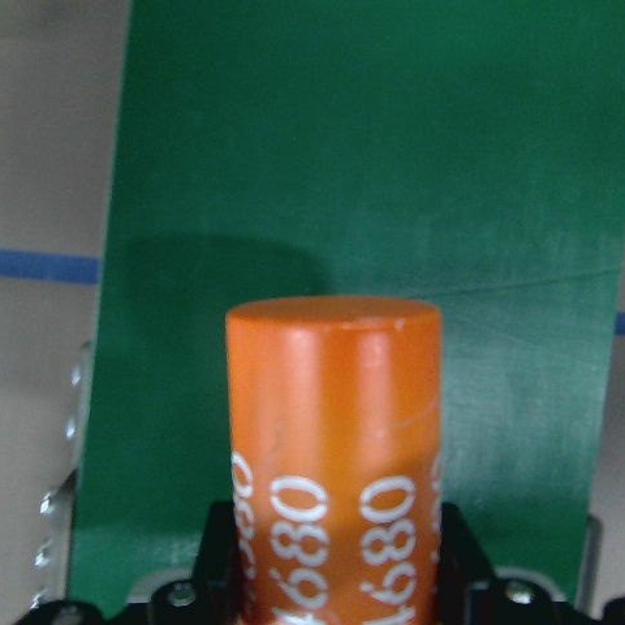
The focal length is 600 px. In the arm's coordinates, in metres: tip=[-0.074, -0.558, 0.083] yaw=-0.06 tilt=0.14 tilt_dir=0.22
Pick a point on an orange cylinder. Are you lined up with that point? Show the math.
Orange cylinder: pixel (333, 376)
Going straight down, the gripper lands at: (339, 531)
Offset right in the image ≈ -0.009 m
Offset up in the image ≈ 0.049 m
Image right, in the arm's axes = (cos(yaw), sin(yaw)) = (cos(-0.06), sin(-0.06)) = (0.998, -0.060)
Image up, in the arm's axes = (-sin(yaw), cos(yaw)) = (0.060, 0.998)
Move = offset right × image right + offset up × image up = -0.009 × (0.998, -0.060) + 0.049 × (0.060, 0.998) = (-0.006, 0.049) m
Target = tip + move = (-0.074, -0.558) + (-0.006, 0.049) = (-0.080, -0.509) m
Distance to move = √((-0.006)² + 0.049²) = 0.049 m
Lined up (within 0.02 m)? 0.049 ≥ 0.02, so no
